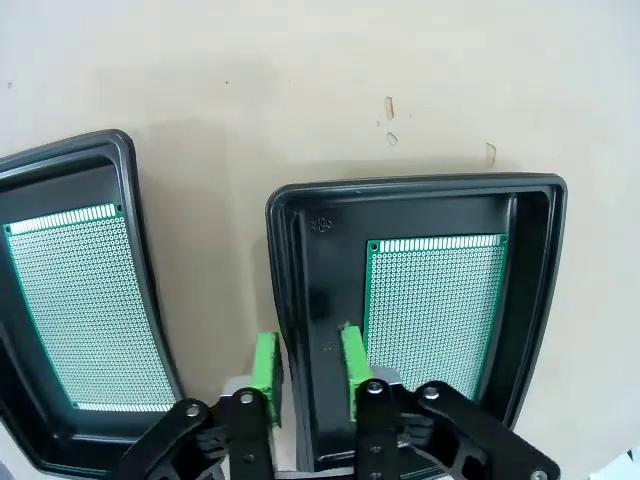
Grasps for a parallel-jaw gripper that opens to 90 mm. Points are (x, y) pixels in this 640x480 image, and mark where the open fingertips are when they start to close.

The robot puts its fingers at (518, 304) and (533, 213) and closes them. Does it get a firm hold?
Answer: No

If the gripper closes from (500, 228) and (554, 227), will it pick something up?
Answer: Yes

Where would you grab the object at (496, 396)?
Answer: [[472, 147], [483, 205]]

